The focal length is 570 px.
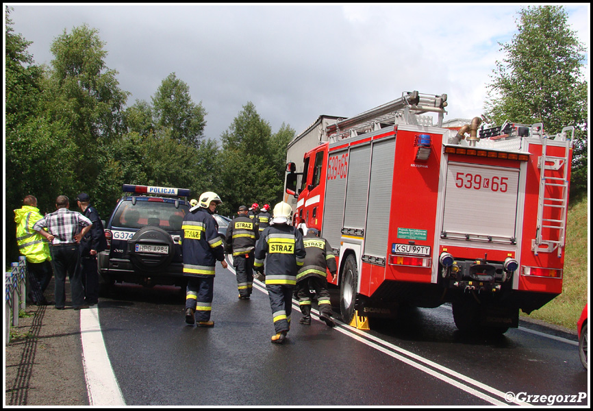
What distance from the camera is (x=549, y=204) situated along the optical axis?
8.15 m

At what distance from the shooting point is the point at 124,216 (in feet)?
35.7

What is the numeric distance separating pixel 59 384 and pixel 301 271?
4566 mm

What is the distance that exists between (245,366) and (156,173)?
51.7 m

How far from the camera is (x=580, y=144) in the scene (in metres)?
24.2

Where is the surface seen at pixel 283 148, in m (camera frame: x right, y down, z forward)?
(-1.76, -7.43, 74.38)

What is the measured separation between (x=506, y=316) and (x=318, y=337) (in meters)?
3.07

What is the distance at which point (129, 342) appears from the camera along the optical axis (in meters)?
7.18

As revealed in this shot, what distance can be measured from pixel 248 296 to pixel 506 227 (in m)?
5.51

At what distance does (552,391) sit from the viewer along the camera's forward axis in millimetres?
5770

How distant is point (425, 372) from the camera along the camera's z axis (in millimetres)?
6238

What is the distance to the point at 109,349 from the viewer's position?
6781 mm

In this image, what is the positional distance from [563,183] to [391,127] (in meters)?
2.61

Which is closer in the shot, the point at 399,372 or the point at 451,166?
the point at 399,372

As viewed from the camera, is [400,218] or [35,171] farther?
[35,171]

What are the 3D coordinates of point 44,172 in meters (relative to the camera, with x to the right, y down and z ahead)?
(-8.31, -1.07, 18.67)

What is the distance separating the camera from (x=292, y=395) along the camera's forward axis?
516 centimetres

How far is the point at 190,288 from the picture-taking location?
864cm

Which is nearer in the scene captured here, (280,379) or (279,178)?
(280,379)

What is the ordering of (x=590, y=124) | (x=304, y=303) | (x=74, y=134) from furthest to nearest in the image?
(x=74, y=134) → (x=304, y=303) → (x=590, y=124)

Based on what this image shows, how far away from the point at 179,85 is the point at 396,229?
6350 centimetres

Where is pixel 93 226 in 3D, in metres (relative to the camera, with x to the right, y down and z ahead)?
(-3.51, 0.36, 9.77)

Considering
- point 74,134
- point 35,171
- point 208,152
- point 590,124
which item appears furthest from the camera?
point 208,152
